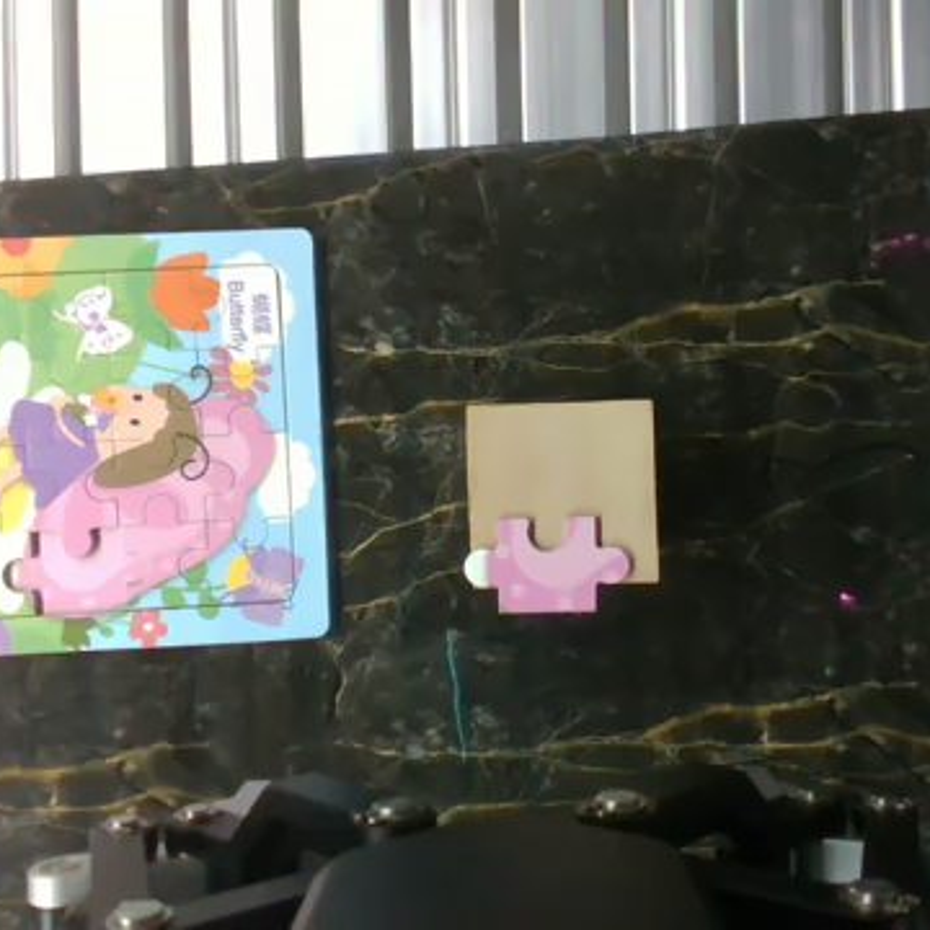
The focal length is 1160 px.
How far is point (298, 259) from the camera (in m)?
0.421
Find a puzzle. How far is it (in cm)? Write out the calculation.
Pixel: (114, 409)
Endpoints: (102, 237), (122, 647)
Span in pixels = √((122 - 102)² + (647 - 237)²) = 410 px
True span ≈ 14.7 cm
Distance from the camera = focal length · true span / span in pixels = 1160 · 14.7 / 410 = 41.6 cm
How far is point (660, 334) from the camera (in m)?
0.427
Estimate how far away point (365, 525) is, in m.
0.425
